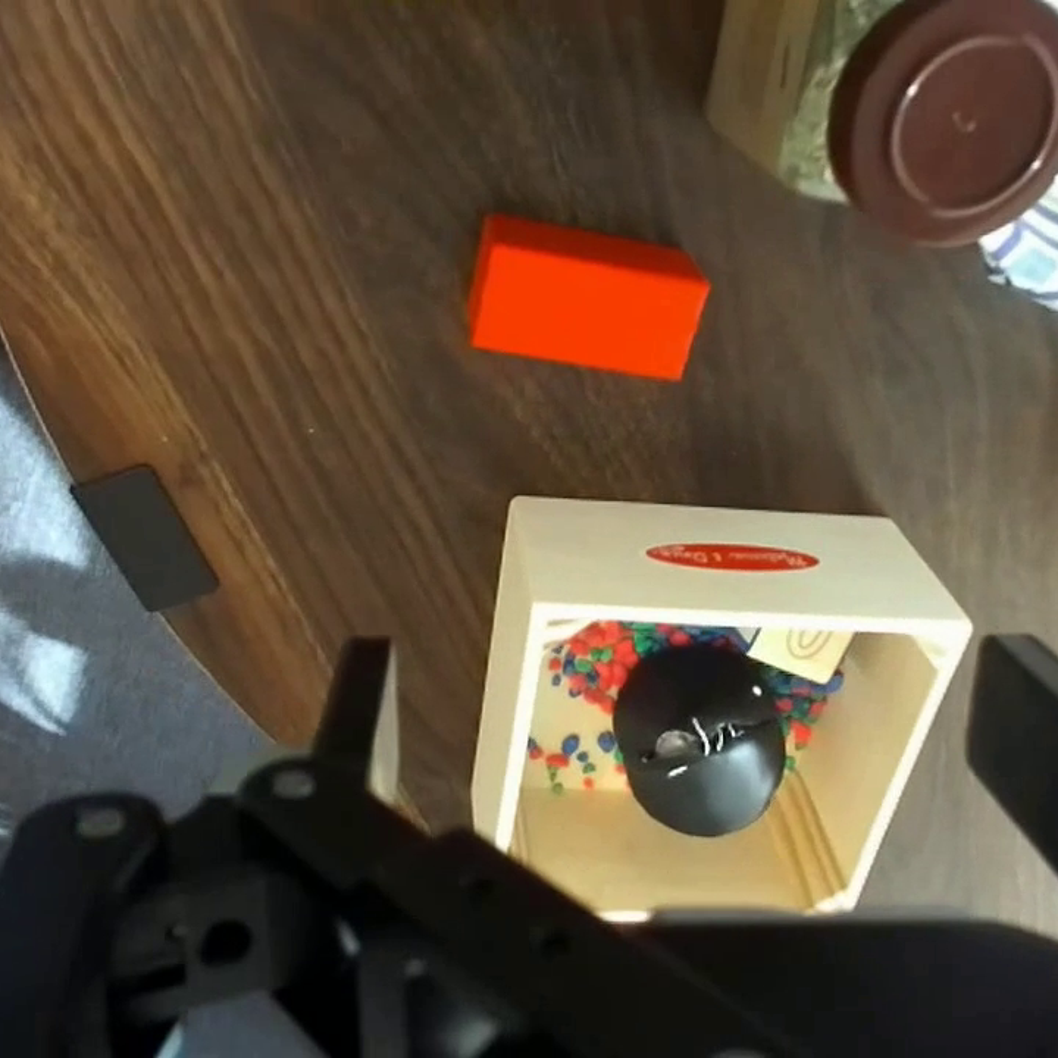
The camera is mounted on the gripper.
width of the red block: 3.7 centimeters
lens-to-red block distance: 28.4 centimeters
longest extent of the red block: 6.2 centimeters
